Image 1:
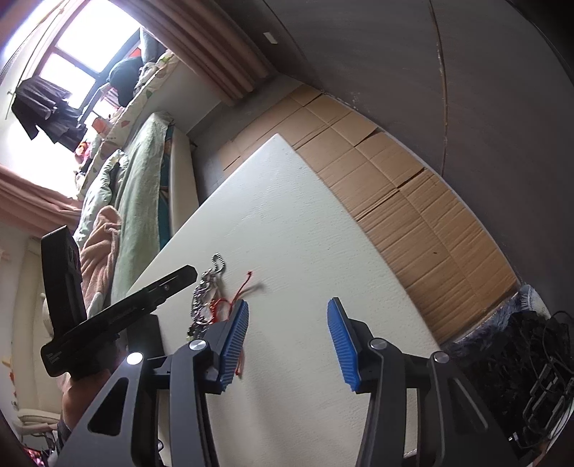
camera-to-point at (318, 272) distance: 181mm
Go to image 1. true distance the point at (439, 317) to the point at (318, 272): 484mm
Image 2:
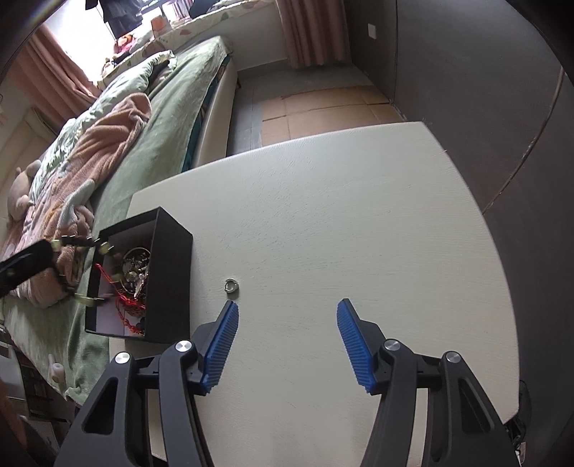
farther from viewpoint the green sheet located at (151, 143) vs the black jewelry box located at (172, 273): the green sheet
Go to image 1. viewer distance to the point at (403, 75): 364mm
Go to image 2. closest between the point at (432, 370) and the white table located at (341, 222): the point at (432, 370)
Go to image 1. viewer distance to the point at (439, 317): 449mm
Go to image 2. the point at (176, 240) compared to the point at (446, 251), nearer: the point at (446, 251)
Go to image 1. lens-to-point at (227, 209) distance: 274mm
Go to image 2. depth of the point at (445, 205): 174mm
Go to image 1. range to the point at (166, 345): 262mm
